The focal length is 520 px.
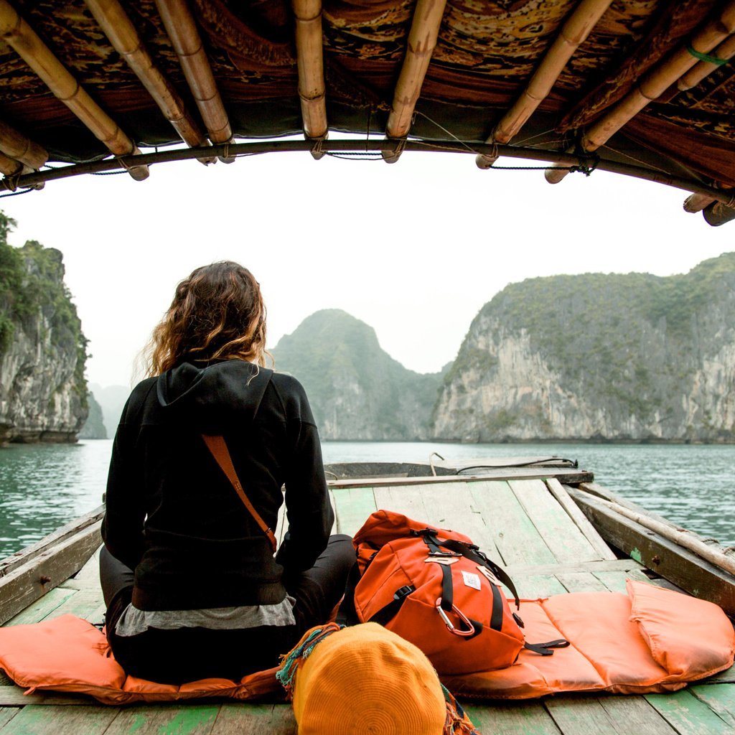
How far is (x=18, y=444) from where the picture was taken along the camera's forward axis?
4178 cm

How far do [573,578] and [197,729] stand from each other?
212 centimetres

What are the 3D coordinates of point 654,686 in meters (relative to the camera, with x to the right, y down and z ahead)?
(0.90, 1.00, 1.64)

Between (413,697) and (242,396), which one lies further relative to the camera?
(242,396)

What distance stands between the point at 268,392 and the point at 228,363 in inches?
5.4

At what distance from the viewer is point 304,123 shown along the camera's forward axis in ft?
7.18

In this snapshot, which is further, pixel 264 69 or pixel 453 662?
pixel 264 69

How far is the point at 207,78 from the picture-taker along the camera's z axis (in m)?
1.90

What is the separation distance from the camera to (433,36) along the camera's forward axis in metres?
1.67

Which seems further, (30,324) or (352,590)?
(30,324)

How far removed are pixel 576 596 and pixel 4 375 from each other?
42077 mm

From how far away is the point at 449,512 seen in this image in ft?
12.2

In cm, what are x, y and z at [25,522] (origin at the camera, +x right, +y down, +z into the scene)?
(-673, 304, 1027)

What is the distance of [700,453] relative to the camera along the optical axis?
48219 mm

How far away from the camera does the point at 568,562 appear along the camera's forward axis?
10.0ft

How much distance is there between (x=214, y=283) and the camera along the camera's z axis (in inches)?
64.1

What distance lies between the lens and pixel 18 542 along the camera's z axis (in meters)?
8.30

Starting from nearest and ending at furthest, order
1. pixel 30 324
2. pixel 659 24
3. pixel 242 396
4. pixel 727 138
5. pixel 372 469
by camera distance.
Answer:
pixel 242 396 → pixel 659 24 → pixel 727 138 → pixel 372 469 → pixel 30 324

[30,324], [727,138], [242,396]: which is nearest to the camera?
[242,396]

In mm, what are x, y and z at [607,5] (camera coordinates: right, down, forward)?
(703, -1060, 1527)

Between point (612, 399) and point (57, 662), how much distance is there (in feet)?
282

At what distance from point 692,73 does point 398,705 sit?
2.12 m

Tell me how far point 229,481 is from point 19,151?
1809 mm
